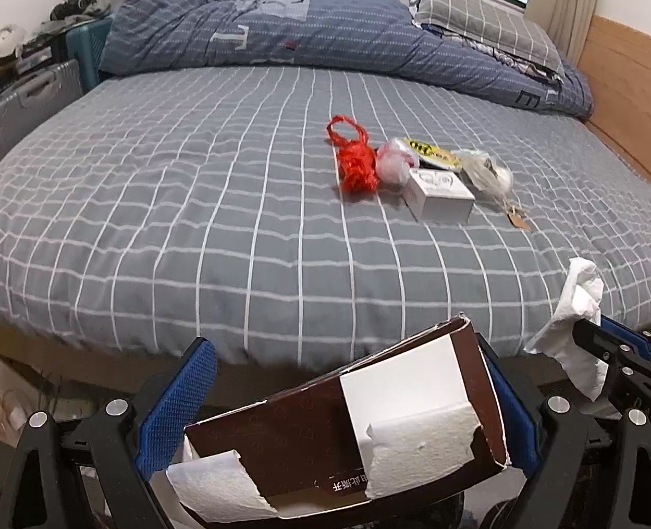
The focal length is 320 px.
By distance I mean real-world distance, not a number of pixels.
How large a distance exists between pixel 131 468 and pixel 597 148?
1.415 meters

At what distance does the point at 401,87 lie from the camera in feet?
2.876

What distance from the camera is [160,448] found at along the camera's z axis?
0.069 m

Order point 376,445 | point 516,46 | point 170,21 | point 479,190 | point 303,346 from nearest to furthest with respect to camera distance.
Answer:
point 376,445 → point 303,346 → point 479,190 → point 170,21 → point 516,46

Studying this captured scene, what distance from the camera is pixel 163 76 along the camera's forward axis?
2.680 feet

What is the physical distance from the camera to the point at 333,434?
0.083 meters

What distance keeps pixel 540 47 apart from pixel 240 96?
1149 millimetres

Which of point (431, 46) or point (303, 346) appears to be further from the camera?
point (431, 46)

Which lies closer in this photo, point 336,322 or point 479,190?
point 336,322

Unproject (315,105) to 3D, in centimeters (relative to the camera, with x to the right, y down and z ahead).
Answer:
(-2.5, -35.1, 64.8)

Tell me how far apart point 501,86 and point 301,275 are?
111.2cm

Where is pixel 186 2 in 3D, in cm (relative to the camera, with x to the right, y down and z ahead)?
(-49.4, -89.9, 74.8)

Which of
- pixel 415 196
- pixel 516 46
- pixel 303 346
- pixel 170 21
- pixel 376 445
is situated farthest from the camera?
pixel 516 46

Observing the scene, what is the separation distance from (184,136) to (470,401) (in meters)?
0.559

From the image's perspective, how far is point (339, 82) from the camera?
83.1cm

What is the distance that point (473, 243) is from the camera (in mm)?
348

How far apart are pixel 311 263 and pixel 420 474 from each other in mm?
247

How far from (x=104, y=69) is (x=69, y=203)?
0.858m

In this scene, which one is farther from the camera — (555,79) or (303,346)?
(555,79)

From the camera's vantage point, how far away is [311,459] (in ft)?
0.266

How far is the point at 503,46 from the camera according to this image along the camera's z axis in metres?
0.868

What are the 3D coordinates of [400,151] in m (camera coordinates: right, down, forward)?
(0.098, -0.149, 0.395)

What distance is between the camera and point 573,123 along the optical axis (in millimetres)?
972
